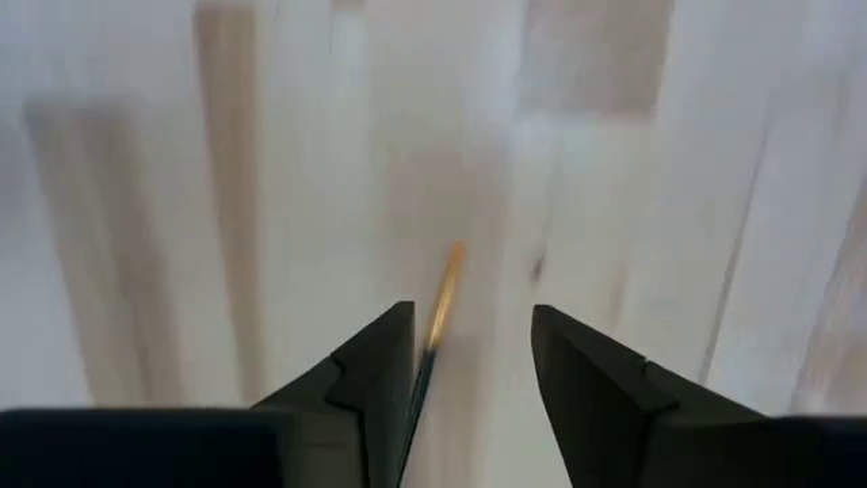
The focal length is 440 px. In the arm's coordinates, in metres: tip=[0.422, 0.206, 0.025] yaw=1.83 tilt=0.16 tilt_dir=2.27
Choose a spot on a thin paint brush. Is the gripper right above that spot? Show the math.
Thin paint brush: pixel (455, 259)
Going straight down, the gripper lands at: (451, 272)
Error right in the picture ≈ 0.002 m
Error up in the picture ≈ 0.005 m
Picture right, in the arm's axes = (cos(yaw), sin(yaw)) = (cos(1.83), sin(1.83)) = (-0.256, 0.967)
Picture up, in the arm's axes = (-sin(yaw), cos(yaw)) = (-0.967, -0.256)
Move = error right × picture right + error up × picture up = 0.002 × (-0.256, 0.967) + 0.005 × (-0.967, -0.256) = (-0.005, 0.001) m
Goal = tip + move = (0.422, 0.206) + (-0.005, 0.001) = (0.417, 0.207) m
Distance to move = √((-0.005)² + 0.001²) = 0.005 m
Lined up (within 0.02 m)? 0.005 < 0.02, so yes
